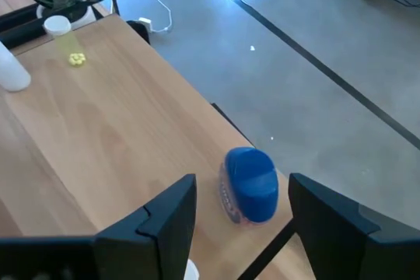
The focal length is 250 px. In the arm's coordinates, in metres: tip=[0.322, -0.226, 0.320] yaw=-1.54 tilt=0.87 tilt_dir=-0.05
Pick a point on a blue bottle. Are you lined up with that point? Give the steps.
Blue bottle: pixel (249, 185)
Where the gripper would land, going straight down: (216, 240)
Gap right in the picture ~ 0.021 m
Gap up in the picture ~ 0.031 m
Picture right, in the arm's axes = (cos(yaw), sin(yaw)) = (cos(-1.54), sin(-1.54)) = (0.031, -1.000)
Picture up, in the arm's axes = (-sin(yaw), cos(yaw)) = (1.000, 0.031)
Move = gap right * picture right + gap up * picture up = 0.021 * (0.031, -1.000) + 0.031 * (1.000, 0.031) = (0.032, -0.020) m
New position = tip + move = (0.322, -0.226) + (0.032, -0.020) = (0.354, -0.246) m
Length of the move = sqrt(0.032**2 + (-0.020)**2) = 0.038 m
Lined up (within 0.02 m)? 0.038 >= 0.02, so no
